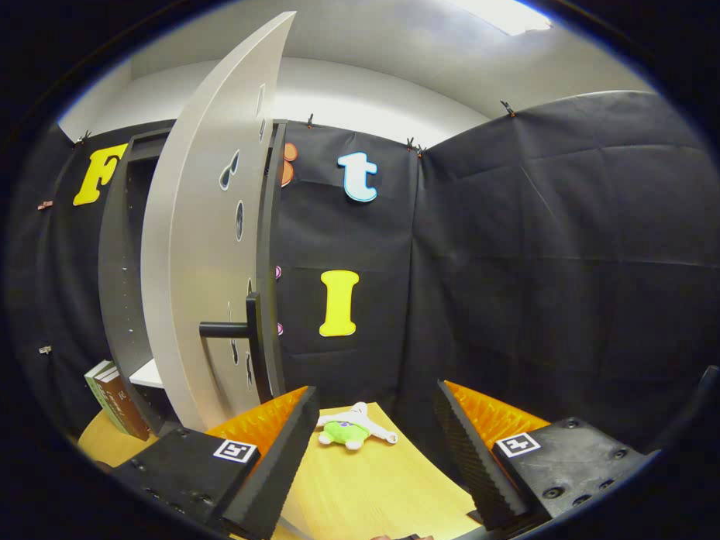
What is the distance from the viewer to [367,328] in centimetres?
120.6

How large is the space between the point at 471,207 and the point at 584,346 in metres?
0.723

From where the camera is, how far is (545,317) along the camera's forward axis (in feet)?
1.979

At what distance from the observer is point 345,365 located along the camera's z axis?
3.826ft

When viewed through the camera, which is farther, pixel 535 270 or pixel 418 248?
pixel 418 248

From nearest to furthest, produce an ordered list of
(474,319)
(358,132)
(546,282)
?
(546,282) → (474,319) → (358,132)

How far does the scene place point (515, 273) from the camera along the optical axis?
2.370ft

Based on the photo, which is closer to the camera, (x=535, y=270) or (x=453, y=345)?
(x=535, y=270)

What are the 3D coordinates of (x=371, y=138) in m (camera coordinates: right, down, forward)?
(0.050, -0.808, 1.188)

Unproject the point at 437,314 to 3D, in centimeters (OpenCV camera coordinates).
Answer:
(34.4, 22.8, 107.6)

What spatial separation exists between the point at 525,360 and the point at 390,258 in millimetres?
809

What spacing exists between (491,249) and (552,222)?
0.882ft

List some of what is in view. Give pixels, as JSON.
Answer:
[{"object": "table", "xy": [370, 488]}, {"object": "cabinet door", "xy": [206, 249]}, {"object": "plush toy", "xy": [349, 428]}]

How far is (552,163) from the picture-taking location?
1.842ft

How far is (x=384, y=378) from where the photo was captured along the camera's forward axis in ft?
4.114

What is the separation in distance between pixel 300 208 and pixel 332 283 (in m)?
0.409

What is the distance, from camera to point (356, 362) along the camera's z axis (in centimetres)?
119.1

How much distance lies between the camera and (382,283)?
1223mm
